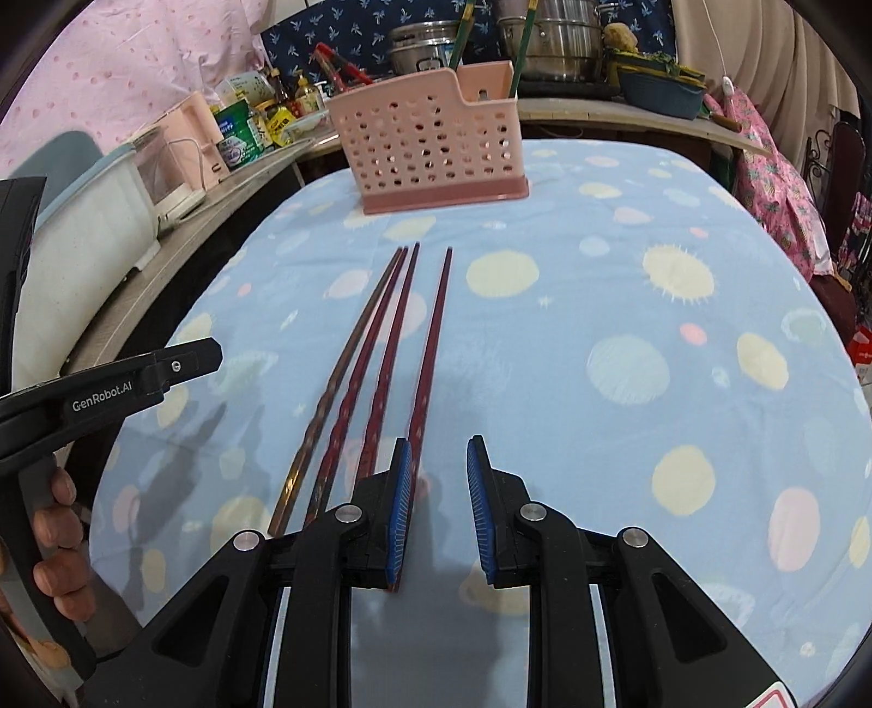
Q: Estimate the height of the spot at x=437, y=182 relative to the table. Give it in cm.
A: Approx. 2.6 cm
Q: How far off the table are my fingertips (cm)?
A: Approx. 2.8 cm
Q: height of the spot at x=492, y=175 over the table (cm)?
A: Approx. 2.6 cm
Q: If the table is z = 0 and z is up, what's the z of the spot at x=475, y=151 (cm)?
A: Approx. 5.5 cm
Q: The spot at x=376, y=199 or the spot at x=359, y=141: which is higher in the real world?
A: The spot at x=359, y=141
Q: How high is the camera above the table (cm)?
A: Approx. 15.0 cm
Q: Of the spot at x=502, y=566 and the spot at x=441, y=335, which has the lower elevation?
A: The spot at x=441, y=335
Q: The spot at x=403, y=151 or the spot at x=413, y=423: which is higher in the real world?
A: The spot at x=403, y=151
